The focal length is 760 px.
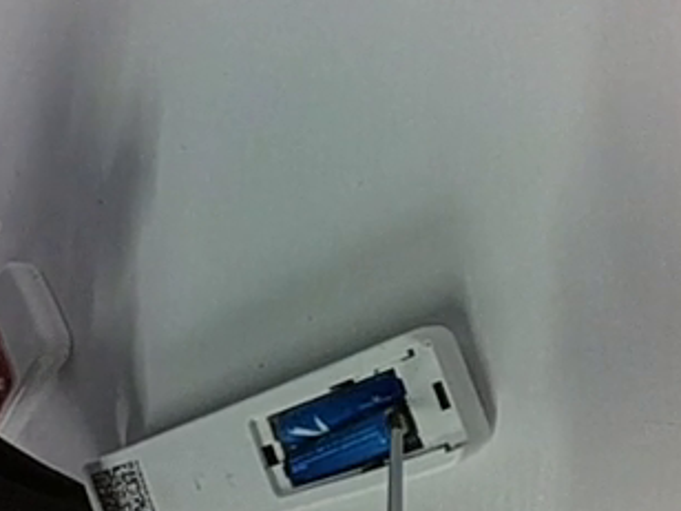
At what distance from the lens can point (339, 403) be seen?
200 millimetres

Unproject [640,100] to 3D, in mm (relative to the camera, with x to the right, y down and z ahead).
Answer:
(76, -40, 181)

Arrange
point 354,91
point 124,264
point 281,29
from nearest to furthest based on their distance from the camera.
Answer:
point 354,91, point 281,29, point 124,264

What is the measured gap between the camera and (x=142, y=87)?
0.294m

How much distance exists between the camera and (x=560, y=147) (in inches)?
7.58

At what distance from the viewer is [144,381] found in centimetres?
27.4

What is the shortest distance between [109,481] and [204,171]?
4.47 inches

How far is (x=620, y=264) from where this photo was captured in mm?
180

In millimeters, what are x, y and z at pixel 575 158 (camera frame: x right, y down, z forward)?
(61, -25, 190)

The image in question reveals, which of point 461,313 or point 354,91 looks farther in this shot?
point 354,91

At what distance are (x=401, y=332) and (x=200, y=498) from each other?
0.268 ft

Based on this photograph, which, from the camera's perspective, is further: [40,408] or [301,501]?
[40,408]

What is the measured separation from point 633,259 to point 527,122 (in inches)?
1.87

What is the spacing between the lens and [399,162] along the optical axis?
0.221 meters

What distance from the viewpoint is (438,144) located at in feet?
0.700

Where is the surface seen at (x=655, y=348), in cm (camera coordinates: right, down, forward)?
(7.6, 2.2, 17.2)

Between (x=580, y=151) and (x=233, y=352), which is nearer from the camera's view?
(x=580, y=151)

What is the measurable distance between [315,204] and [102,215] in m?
0.108

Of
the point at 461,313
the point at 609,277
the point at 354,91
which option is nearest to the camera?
the point at 609,277

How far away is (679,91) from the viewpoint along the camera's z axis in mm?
175

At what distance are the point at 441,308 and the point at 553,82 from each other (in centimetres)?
6.9

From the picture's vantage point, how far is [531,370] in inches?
7.48

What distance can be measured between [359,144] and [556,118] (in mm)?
62
